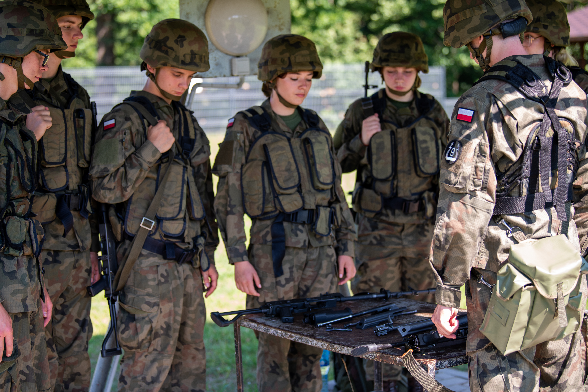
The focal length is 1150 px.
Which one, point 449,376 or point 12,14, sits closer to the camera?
point 12,14

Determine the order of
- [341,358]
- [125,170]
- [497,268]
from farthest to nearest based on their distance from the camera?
[341,358] → [125,170] → [497,268]

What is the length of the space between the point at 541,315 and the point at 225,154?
3.30 m

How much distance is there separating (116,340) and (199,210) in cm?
104

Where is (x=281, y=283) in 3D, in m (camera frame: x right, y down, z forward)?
(-0.08, 0.55, 7.17)

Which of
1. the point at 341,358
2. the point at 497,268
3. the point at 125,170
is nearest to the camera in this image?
the point at 497,268

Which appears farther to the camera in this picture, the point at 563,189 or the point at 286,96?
the point at 286,96

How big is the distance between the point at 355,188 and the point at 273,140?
1.94m

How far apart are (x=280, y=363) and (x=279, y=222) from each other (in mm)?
882

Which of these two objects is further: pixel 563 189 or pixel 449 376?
pixel 449 376

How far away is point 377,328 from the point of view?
5.55 meters

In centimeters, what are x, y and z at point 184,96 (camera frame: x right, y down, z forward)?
(-82, -74, 858)

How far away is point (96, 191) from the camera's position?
6.67m

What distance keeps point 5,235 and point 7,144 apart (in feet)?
1.40

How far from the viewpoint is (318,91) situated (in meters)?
36.1

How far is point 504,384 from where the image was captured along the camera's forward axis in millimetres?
4555

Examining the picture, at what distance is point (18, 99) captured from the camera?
20.6ft

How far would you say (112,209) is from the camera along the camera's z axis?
6930 mm

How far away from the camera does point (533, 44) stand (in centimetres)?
598

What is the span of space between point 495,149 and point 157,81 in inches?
119

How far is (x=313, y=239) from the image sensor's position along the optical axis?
7352 millimetres

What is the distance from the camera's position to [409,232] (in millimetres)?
8453

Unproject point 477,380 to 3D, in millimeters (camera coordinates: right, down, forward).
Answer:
(744, 752, 4676)
